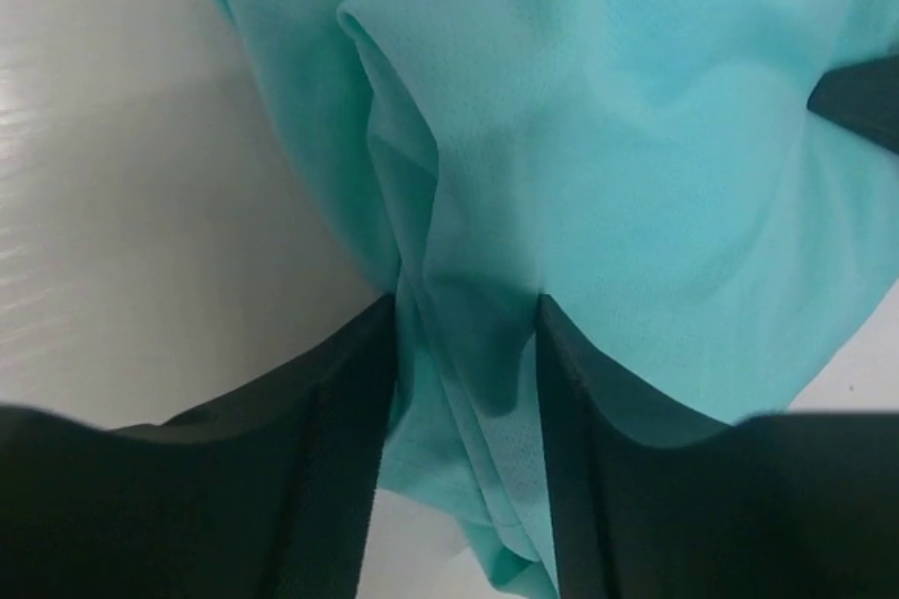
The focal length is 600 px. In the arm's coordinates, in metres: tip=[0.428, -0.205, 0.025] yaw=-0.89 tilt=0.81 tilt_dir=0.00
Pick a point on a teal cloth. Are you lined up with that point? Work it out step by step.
Teal cloth: at (537, 76)
Going straight down, the gripper lands at: (463, 305)
Gap right in the image ≈ 0.007 m
Gap up in the image ≈ 0.055 m
Image right, in the arm's axes = (cos(yaw), sin(yaw)) = (cos(-0.89), sin(-0.89)) = (0.629, -0.777)
Image up, in the arm's axes = (-sin(yaw), cos(yaw)) = (0.777, 0.629)
Move = gap right * image right + gap up * image up = 0.007 * (0.629, -0.777) + 0.055 * (0.777, 0.629) = (0.047, 0.029) m
Goal = tip + move = (0.428, -0.205) + (0.047, 0.029) = (0.475, -0.176) m
Length of the move = sqrt(0.047^2 + 0.029^2) = 0.055 m
Lined up (within 0.02 m)? 0.055 >= 0.02, so no
